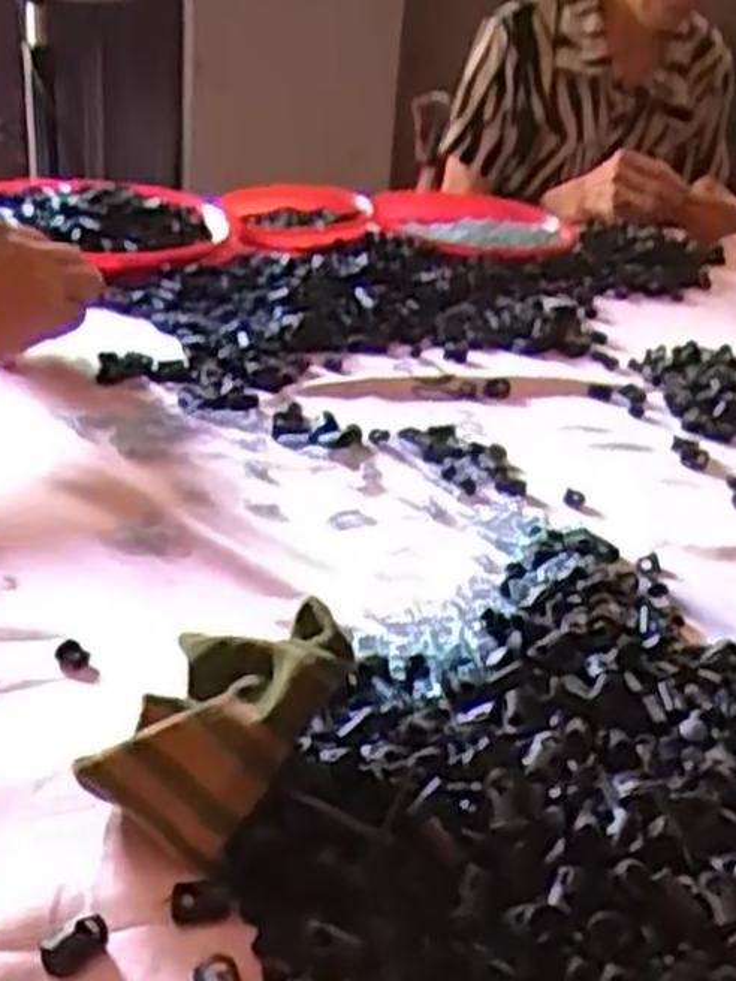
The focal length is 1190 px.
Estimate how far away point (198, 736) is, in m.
0.413
